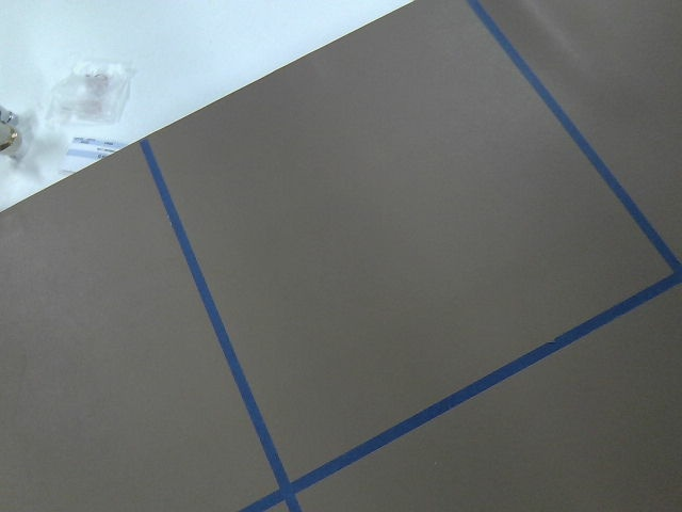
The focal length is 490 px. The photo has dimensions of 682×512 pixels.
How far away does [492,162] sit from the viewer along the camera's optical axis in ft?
1.64

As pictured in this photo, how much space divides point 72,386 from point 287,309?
0.23 m

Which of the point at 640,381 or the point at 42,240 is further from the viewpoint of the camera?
the point at 42,240

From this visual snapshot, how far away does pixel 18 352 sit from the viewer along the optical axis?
50.6 centimetres

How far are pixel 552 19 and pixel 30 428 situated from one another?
687 millimetres

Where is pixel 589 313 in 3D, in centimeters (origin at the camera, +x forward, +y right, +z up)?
(44.8, 22.5, -5.0)

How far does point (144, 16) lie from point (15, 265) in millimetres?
408

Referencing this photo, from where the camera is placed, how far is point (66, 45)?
722 millimetres

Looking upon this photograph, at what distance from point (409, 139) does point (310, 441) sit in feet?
1.03

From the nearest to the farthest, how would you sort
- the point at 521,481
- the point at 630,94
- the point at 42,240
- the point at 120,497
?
the point at 521,481 → the point at 120,497 → the point at 630,94 → the point at 42,240

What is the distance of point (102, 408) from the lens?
18.85 inches

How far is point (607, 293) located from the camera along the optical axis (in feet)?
1.48

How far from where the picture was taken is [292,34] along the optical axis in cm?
66.7

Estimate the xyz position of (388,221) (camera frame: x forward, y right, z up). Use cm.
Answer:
(49.7, 4.8, 3.7)

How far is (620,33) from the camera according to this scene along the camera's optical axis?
525 mm

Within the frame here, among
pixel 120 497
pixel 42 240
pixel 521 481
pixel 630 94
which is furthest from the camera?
pixel 42 240

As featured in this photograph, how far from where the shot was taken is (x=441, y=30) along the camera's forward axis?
0.55 metres

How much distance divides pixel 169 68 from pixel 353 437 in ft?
1.81

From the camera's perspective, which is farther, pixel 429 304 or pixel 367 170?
pixel 367 170

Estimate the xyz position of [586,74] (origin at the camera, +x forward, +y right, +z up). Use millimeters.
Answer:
(516, 257, 192)

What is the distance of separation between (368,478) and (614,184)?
36.1cm

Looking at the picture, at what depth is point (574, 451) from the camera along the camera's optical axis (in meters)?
0.42

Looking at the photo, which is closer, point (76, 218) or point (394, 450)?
point (394, 450)
